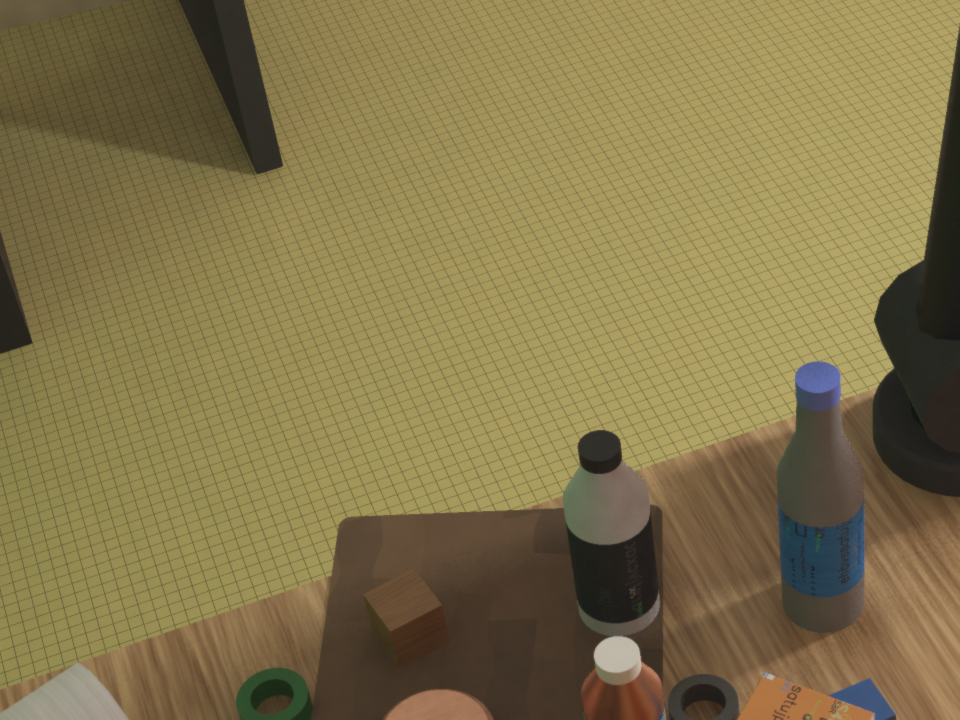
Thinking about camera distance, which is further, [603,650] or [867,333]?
[867,333]

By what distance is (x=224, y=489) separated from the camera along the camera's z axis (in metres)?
2.799

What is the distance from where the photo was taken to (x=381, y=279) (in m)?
3.061

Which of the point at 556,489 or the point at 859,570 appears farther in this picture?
the point at 556,489

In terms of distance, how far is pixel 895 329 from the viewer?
162.7 centimetres

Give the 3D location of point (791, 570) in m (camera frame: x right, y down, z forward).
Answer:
(0.222, 0.150, 1.538)

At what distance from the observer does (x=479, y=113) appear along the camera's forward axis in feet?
10.874

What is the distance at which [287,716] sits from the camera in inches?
60.96

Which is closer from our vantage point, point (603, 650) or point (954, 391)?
point (603, 650)

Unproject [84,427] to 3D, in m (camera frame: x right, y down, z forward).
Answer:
(-0.534, 0.091, 2.917)

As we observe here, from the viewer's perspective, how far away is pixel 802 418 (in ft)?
4.744

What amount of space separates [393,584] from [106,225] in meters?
1.747

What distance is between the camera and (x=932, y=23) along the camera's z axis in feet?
10.945

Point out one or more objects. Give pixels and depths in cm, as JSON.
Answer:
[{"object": "bottle", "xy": [821, 509], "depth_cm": 147.7}]

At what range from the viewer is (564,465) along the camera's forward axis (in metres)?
2.755

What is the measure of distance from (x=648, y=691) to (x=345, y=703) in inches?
10.30

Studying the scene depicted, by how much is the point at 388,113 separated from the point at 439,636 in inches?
72.78

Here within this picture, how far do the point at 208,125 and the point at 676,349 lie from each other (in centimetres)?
91.9
